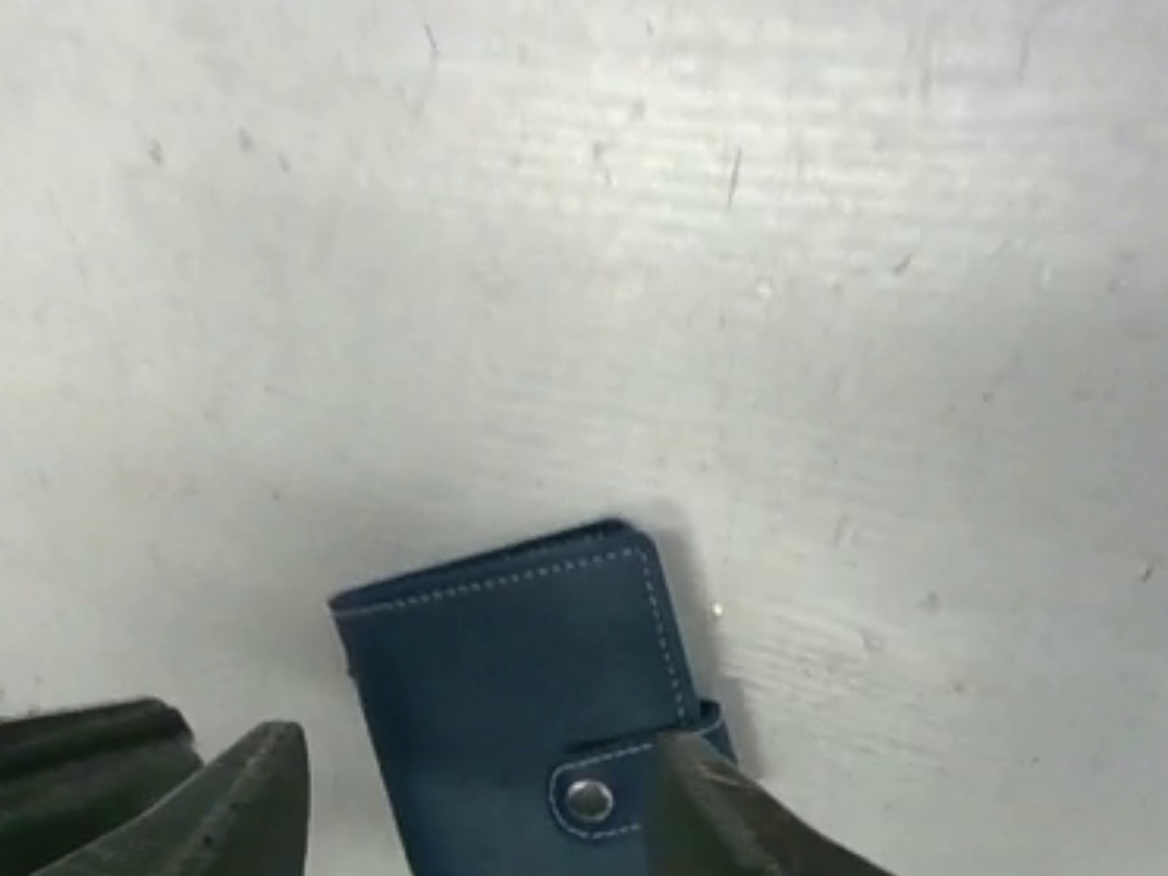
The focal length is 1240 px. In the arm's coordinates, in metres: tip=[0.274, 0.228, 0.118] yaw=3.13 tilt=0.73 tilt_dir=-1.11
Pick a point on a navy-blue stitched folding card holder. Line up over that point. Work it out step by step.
Navy-blue stitched folding card holder: at (522, 673)
Going straight down, the gripper lands at: (698, 567)
Offset right in the picture ≈ -0.033 m
Offset up in the picture ≈ -0.022 m
Picture right, in the arm's axes = (cos(yaw), sin(yaw)) = (cos(3.13), sin(3.13)) = (-1.000, 0.012)
Picture up, in the arm's axes = (-sin(yaw), cos(yaw)) = (-0.012, -1.000)
Move = offset right × picture right + offset up × picture up = -0.033 × (-1.000, 0.012) + (-0.022) × (-0.012, -1.000) = (0.033, 0.022) m
Target = tip + move = (0.274, 0.228) + (0.033, 0.022) = (0.307, 0.250) m
Distance to move = √(0.033² + 0.022²) = 0.040 m
Lined up to begin with (within 0.02 m)? 0.040 ≥ 0.02, so no
